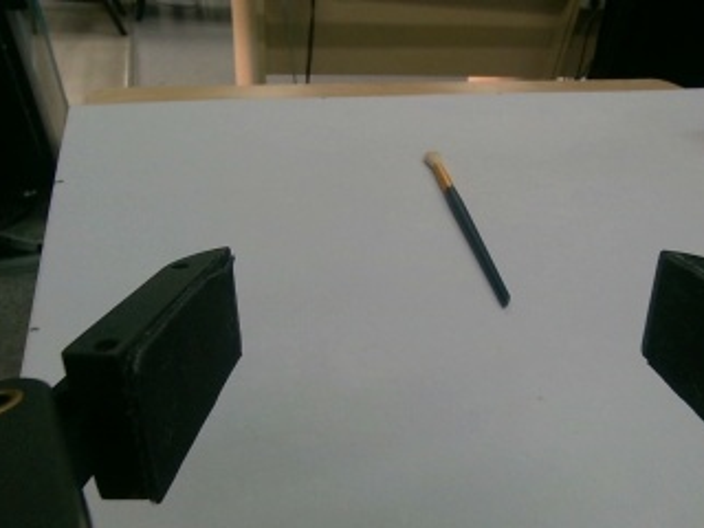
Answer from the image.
how far away is the spot at pixel (284, 223) from the spot at pixel (590, 34)
a: 202 cm
b: 430 cm
-> a
depth from camera for the spot at pixel (152, 104)
a: 39 cm
b: 24 cm
c: 15 cm
-> a
How far away does the spot at pixel (210, 56) sit from the point where this was shot?
a: 183 cm
b: 269 cm
-> b
Give the depth of the spot at pixel (487, 269) relative to the camera.
a: 7 cm
b: 25 cm
c: 16 cm
d: 11 cm
-> b
what is the distance from camera to the spot at pixel (590, 34) minus the distance to the spot at pixel (449, 333)
a: 88 cm
b: 159 cm
c: 285 cm
d: 49 cm
-> b
How far apart, point to point, are the spot at pixel (487, 269) and the spot at pixel (449, 333)?
a: 5 cm
b: 3 cm
-> a
Tell me which of the spot at pixel (685, 108) and the spot at pixel (284, 223) is more distant from the lens.
a: the spot at pixel (284, 223)
b: the spot at pixel (685, 108)
-> b
